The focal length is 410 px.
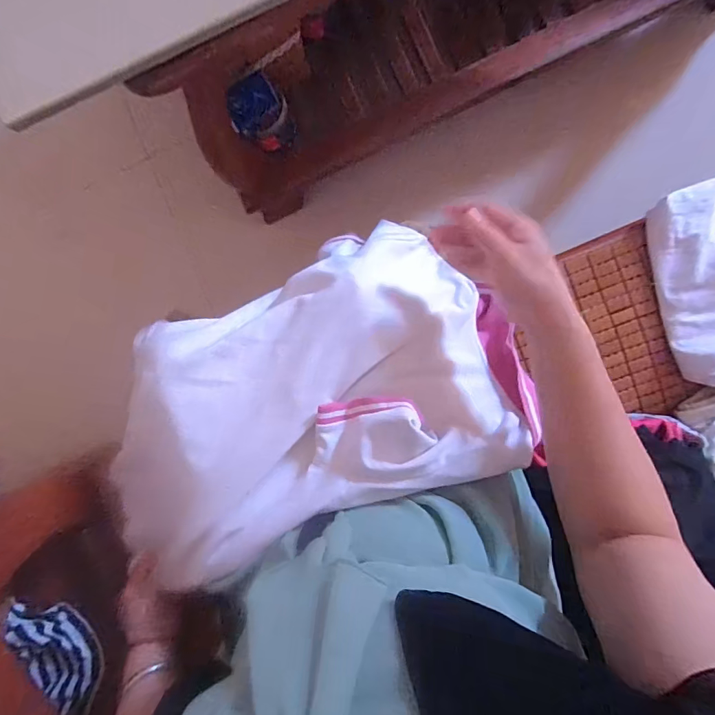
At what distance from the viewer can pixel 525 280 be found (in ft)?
1.11

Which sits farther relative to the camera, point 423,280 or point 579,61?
point 579,61

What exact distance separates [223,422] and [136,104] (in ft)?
2.96

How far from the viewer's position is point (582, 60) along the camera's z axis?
2.259 ft

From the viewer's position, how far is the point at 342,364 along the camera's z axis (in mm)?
420

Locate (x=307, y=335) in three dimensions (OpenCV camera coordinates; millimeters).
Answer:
(-52, -23, 433)

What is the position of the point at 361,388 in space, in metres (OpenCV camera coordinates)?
(0.004, 0.031, 0.415)

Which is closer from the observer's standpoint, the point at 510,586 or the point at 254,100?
the point at 510,586

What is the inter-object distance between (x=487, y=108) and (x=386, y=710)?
85.5 centimetres

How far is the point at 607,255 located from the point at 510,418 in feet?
0.84

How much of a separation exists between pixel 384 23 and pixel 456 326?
0.58 m

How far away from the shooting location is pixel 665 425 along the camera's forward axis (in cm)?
46.9

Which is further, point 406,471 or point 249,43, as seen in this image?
point 249,43

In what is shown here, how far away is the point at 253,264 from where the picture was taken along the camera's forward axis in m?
1.27

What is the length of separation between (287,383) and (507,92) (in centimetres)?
66.2

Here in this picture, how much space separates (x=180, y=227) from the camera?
45.62 inches

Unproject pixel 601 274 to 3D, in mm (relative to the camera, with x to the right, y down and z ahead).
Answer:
(303, -103, 511)

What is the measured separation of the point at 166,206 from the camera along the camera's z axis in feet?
3.65

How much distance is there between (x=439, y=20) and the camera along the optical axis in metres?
0.69

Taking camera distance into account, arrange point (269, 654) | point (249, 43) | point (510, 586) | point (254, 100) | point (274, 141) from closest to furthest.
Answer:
1. point (269, 654)
2. point (510, 586)
3. point (249, 43)
4. point (254, 100)
5. point (274, 141)

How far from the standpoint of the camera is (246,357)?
0.44 meters

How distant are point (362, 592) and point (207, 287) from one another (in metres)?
1.17

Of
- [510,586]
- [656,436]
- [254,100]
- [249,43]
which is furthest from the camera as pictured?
[254,100]
